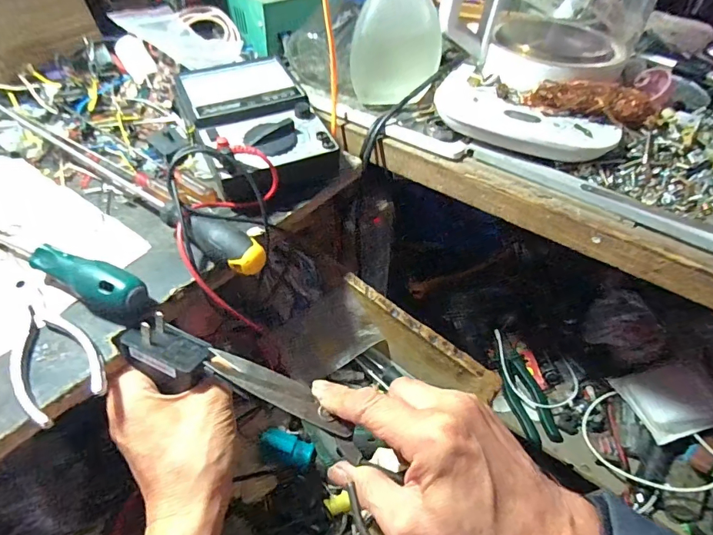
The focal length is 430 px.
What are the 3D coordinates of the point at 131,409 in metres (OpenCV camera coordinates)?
(-0.142, 0.089, 0.270)

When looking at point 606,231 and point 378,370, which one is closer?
point 606,231

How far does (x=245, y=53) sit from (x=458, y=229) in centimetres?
42.8

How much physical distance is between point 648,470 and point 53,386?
2.206ft

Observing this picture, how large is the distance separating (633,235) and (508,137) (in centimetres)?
12.9

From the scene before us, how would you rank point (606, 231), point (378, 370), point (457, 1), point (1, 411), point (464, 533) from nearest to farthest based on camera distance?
point (464, 533) → point (1, 411) → point (606, 231) → point (457, 1) → point (378, 370)

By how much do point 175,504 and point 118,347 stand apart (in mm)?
105

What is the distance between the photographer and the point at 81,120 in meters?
0.429

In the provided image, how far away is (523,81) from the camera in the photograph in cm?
41.4

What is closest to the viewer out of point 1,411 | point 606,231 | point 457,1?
point 1,411

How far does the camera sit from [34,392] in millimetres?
257

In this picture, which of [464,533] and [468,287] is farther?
[468,287]

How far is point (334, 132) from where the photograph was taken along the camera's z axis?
46.3cm

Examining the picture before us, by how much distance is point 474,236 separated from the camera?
0.734 m

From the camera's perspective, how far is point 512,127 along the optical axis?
38.9 centimetres

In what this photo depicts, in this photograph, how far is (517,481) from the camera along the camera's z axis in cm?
23.3

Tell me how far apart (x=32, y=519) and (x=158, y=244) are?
224mm

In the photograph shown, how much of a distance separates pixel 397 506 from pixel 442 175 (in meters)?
0.295

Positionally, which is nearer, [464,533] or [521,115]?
[464,533]

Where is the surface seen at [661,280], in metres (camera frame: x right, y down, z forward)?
(0.243, 0.010, 0.354)

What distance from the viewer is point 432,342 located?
39.7 cm

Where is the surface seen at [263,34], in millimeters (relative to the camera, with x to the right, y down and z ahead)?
(-112, -279, 509)

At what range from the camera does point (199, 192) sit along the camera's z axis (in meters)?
0.372
